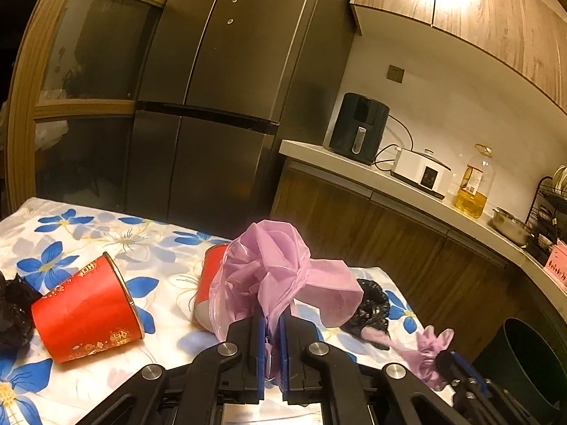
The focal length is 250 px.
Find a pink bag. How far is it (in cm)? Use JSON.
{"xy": [268, 267], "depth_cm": 11.2}
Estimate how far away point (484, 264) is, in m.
0.62
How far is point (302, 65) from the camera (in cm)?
67.1
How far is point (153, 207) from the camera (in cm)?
99.6
